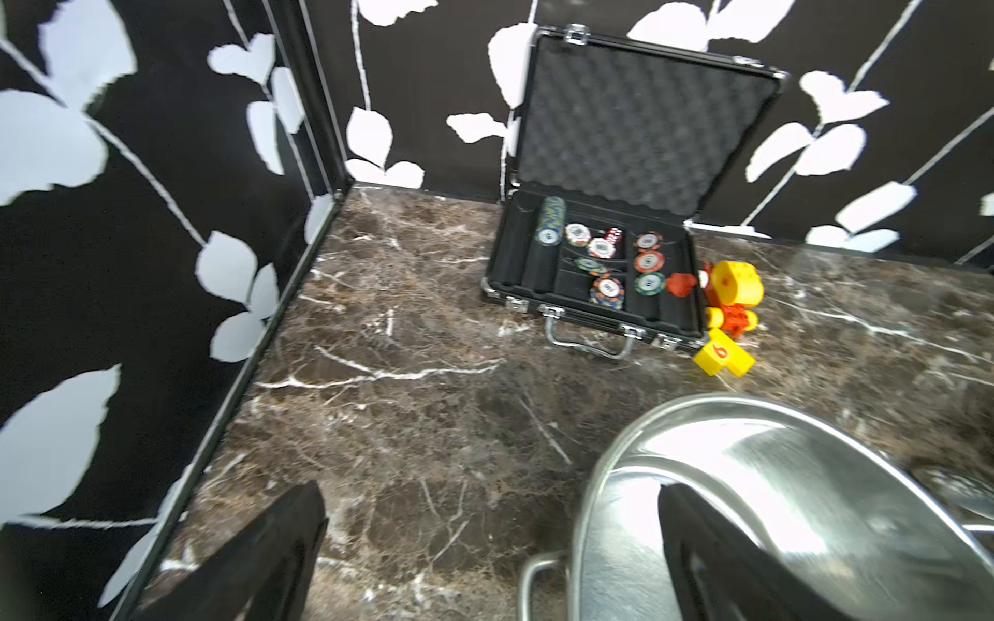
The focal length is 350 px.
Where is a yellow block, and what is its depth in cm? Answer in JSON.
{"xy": [722, 354], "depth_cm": 43.2}
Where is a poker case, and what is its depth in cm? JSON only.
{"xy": [640, 117], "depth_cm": 46.5}
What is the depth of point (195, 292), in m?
0.378
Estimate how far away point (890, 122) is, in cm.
47.4
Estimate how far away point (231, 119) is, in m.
0.400
